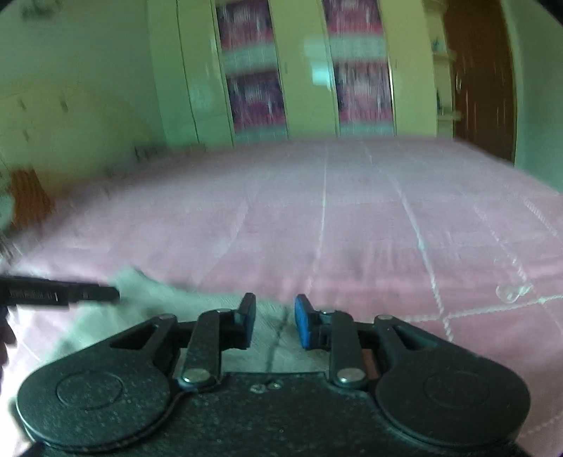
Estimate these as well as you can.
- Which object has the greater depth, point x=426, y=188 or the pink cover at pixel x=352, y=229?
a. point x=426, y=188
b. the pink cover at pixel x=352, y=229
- a
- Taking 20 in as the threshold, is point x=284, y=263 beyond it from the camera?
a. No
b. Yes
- a
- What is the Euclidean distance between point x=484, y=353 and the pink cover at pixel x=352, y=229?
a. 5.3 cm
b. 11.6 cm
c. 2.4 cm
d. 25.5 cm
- d
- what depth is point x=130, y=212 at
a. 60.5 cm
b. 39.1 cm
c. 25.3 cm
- a
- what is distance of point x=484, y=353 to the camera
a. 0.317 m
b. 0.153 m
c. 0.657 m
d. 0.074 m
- b
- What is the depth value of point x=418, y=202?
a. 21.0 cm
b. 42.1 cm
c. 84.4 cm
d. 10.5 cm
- b
